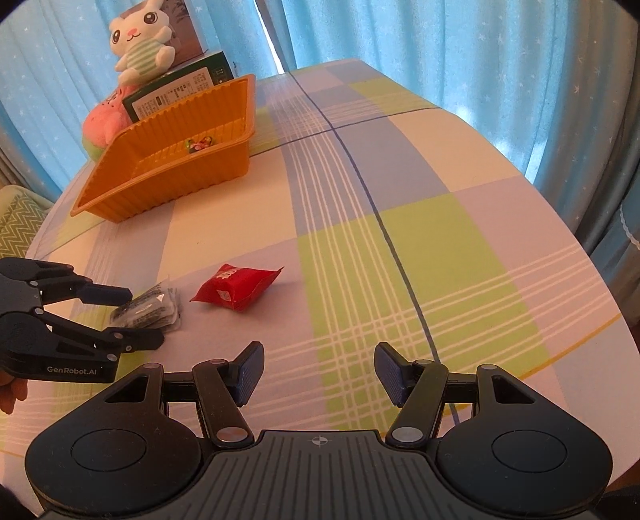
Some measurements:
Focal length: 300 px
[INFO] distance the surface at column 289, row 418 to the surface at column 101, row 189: 407 millimeters
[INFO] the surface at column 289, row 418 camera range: 169 millimeters
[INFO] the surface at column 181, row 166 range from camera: 283 millimeters
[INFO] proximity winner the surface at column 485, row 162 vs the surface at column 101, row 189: the surface at column 485, row 162
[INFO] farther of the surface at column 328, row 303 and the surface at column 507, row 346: the surface at column 328, row 303
